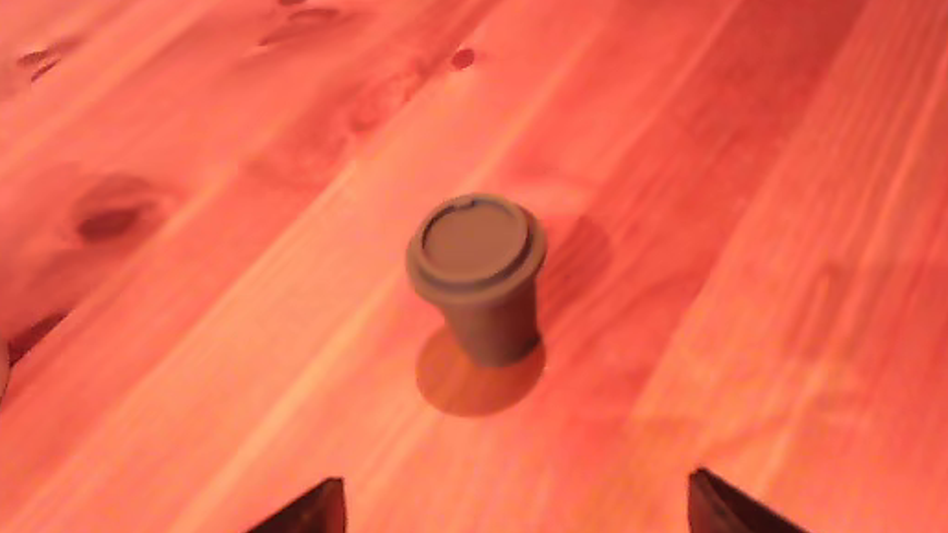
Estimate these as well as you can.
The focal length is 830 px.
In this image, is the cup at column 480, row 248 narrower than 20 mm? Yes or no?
No.
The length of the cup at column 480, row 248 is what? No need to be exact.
Approx. 46 mm.
